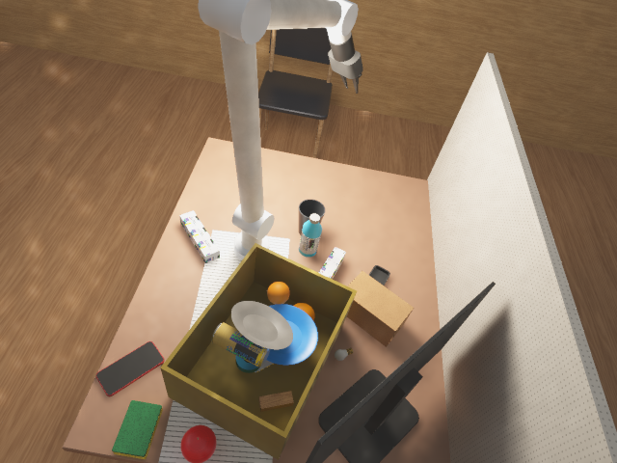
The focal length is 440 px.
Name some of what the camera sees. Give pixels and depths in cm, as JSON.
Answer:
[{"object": "phone", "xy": [129, 368], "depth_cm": 107.4}, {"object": "box", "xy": [377, 309], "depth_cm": 118.8}, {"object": "can", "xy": [239, 344], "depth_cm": 100.8}, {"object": "bottle", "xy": [310, 236], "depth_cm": 131.4}]

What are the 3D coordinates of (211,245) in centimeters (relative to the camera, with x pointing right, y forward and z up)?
(-29.3, 131.7, -4.2)

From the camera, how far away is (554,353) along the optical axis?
735 mm

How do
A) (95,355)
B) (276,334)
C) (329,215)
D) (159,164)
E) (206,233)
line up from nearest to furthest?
(276,334) < (206,233) < (329,215) < (95,355) < (159,164)

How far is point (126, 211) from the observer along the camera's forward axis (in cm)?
248.8

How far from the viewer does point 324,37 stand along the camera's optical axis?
2625mm

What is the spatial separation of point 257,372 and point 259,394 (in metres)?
0.055

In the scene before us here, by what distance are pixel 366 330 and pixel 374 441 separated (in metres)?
0.294

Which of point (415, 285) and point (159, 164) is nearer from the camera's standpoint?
point (415, 285)

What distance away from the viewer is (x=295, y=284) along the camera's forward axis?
1.206 meters

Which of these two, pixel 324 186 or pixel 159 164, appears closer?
pixel 324 186

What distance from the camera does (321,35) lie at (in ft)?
8.592

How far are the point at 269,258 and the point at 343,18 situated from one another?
0.660 m

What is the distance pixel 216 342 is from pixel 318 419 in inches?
12.32

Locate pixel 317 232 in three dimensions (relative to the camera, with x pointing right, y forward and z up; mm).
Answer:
(28, 1310, -4)

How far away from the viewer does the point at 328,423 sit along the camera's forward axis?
1.054m

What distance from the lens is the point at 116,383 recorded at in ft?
3.434

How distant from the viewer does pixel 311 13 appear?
3.163 feet
